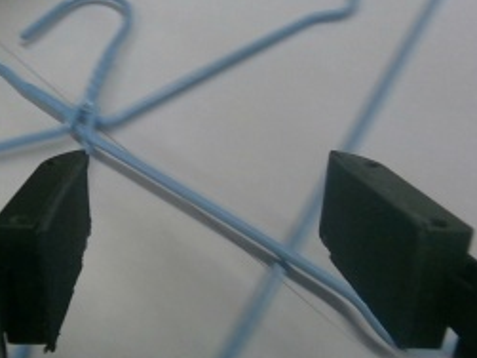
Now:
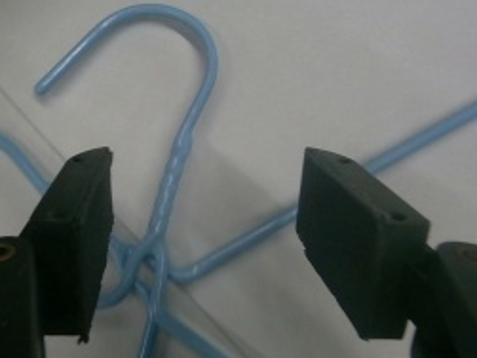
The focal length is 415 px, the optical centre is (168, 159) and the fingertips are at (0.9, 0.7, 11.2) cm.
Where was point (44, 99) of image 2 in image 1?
[26, 45]
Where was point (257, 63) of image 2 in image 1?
[159, 19]
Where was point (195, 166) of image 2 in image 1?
[117, 70]
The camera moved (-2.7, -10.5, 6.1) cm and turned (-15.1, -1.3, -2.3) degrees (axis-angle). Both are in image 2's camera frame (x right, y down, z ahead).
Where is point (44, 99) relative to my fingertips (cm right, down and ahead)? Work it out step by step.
In image 1: (26, 45)
Lens distortion: small
Corrected for the turn = (26, 45) rotated by (15.1, 1.3, 2.3) degrees = (28, -90)
Disparity in y = -90 − 99 = -189 px
Pixels from centre = -90 − 159 = -249 px
Depth = (focal length × move down − pixels from centre × move ahead) ÷ disparity = (415 × (-10.5) − (-249) × 6.1) ÷ (-189) = (-4357.5 − (-1518.9)) ÷ (-189) = -2838.6 ÷ (-189) = 15.0 cm
Right of the camera = (x − centre x) × depth ÷ focal length = (44 − 168) × 15.0 ÷ 415 = -4.5 cm
Down from the camera = (y − centre y) × depth ÷ focal length = (99 − 159) × 15.0 ÷ 415 = -2.2 cm
Offset = (right, down, depth) − fingertips = (-4.5, -2.2, 15.0) − (0.9, 0.7, 11.2) = (-5.4, -2.9, 3.8) cm
Between the fingers? no
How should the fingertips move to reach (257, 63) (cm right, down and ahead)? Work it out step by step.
In image 1: (159, 19)
Lens distortion: small
Corrected for the turn = (159, 19) rotated by (15.1, 1.3, 2.3) degrees = (177, -118)
Disparity in y = -118 − 63 = -181 px
Pixels from centre = -118 − 159 = -277 px
Depth = (focal length × move down − pixels from centre × move ahead) ÷ disparity = (415 × (-10.5) − (-277) × 6.1) ÷ (-181) = (-4357.5 − (-1689.7)) ÷ (-181) = -2667.8 ÷ (-181) = 14.7 cm
Right of the camera = (x − centre x) × depth ÷ focal length = (257 − 168) × 14.7 ÷ 415 = 3.2 cm
Down from the camera = (y − centre y) × depth ÷ focal length = (63 − 159) × 14.7 ÷ 415 = -3.4 cm
Offset = (right, down, depth) − fingertips = (3.2, -3.4, 14.7) − (0.9, 0.7, 11.2) = (2.3, -4.1, 3.5) cm
Between the fingers? no
